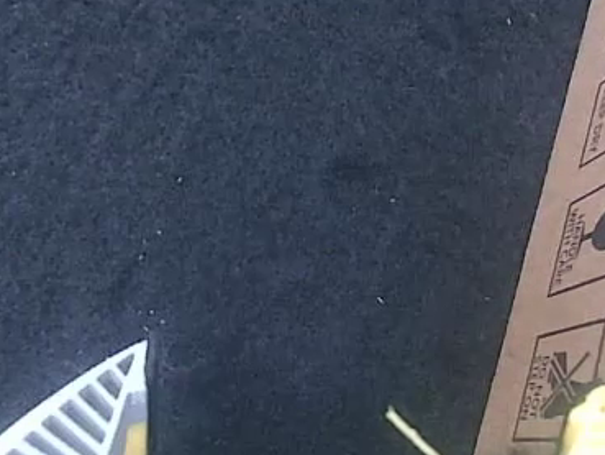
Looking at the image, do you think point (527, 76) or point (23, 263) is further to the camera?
point (527, 76)

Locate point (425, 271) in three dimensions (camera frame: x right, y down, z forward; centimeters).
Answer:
(2.8, 1.0, 17.5)

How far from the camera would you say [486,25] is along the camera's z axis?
19.8cm

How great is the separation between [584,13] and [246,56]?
9.3 cm

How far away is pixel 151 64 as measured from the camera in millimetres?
172

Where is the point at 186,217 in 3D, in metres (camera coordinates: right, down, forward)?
(-0.026, -0.002, 0.164)

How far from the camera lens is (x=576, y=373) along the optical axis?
0.14m

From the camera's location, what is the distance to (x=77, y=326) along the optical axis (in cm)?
15.2

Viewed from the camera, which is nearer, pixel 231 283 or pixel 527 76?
pixel 231 283

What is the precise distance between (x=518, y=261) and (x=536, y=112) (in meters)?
0.04

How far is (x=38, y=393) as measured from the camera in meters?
0.15

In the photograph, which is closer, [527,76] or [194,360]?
[194,360]

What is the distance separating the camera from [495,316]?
0.579 feet

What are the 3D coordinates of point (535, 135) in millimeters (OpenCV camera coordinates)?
(58, -23, 193)

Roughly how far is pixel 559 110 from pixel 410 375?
80mm

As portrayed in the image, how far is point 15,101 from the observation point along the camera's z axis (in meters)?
0.16

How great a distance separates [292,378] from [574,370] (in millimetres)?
56

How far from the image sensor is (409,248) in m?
0.18

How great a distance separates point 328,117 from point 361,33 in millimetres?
25

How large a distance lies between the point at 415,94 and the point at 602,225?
2.17 inches

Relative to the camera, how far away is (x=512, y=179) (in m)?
0.19
